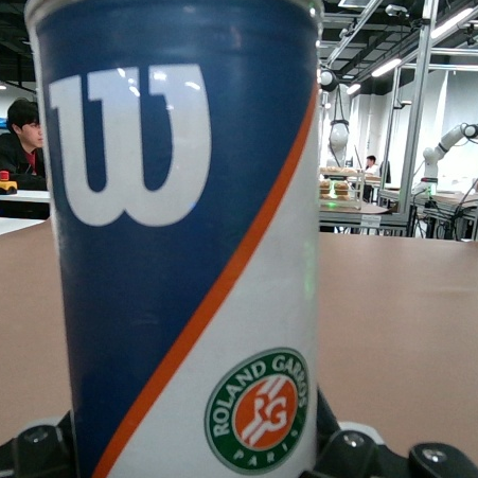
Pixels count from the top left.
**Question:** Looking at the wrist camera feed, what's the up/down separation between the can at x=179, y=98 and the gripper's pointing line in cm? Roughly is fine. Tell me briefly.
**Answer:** Jog 10 cm up.

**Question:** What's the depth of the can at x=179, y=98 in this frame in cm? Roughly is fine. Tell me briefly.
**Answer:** Somewhere near 8 cm.

